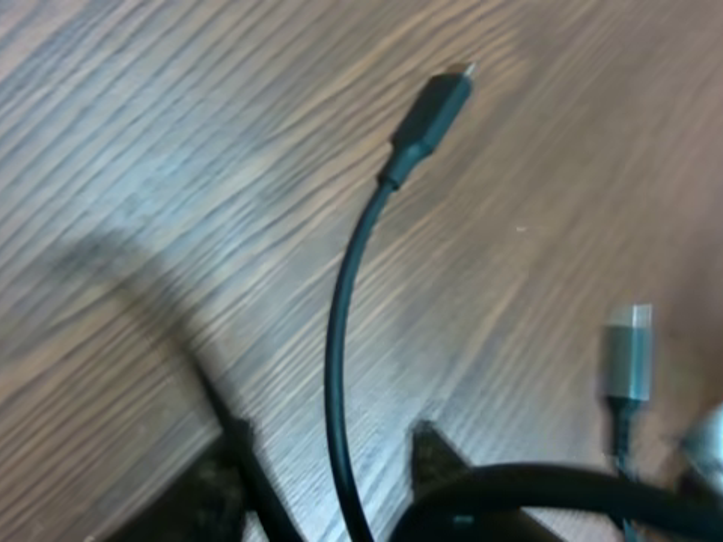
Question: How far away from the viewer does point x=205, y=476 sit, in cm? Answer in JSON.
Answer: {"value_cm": 6.8}

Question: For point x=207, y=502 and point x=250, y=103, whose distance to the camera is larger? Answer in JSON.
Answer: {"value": "point x=250, y=103"}

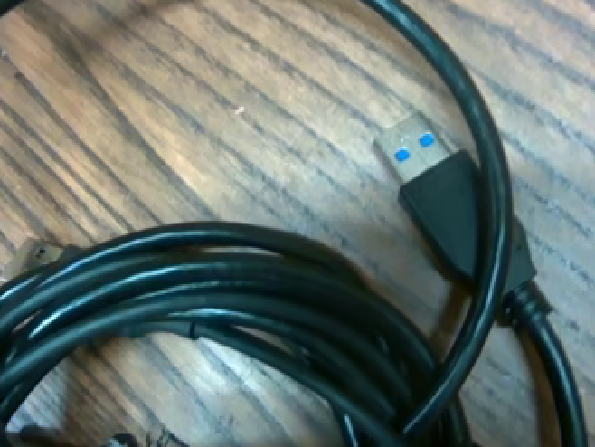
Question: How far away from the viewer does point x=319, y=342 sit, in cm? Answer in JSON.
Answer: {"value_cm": 10.9}

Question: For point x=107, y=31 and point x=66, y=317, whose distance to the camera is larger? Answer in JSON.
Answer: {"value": "point x=107, y=31"}

